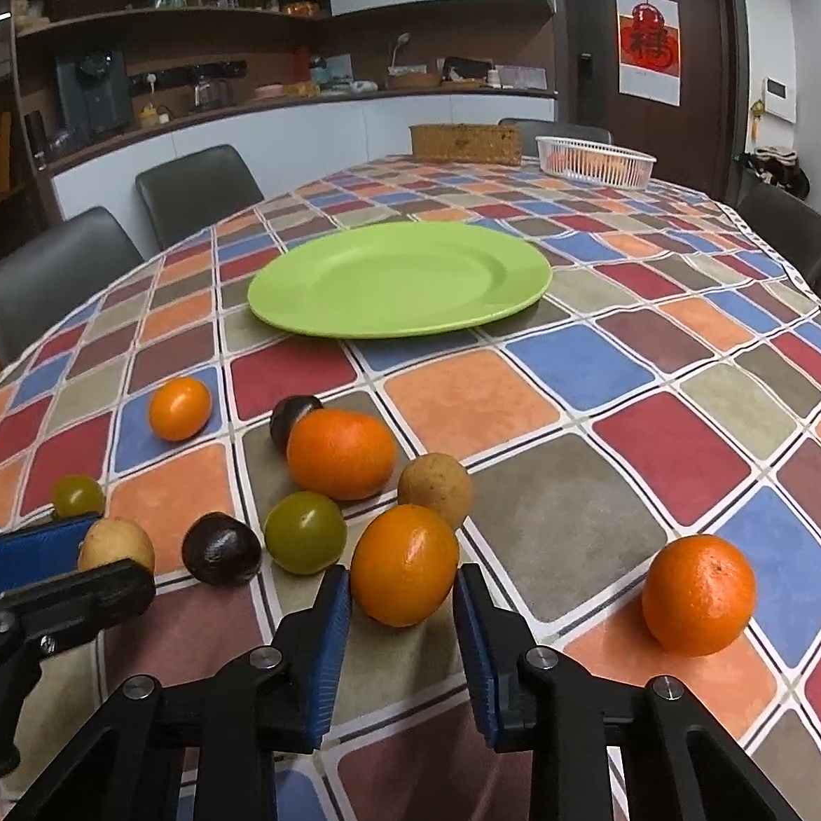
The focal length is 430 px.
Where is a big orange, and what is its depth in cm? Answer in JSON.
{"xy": [339, 453], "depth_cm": 14.2}
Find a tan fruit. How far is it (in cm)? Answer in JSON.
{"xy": [436, 481], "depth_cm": 13.9}
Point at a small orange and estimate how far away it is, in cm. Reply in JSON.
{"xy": [701, 589], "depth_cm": 9.7}
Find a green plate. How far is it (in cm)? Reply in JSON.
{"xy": [397, 279], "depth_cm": 29.9}
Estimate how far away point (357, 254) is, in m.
0.337
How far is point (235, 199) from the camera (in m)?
0.974
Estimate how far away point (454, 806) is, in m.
0.089
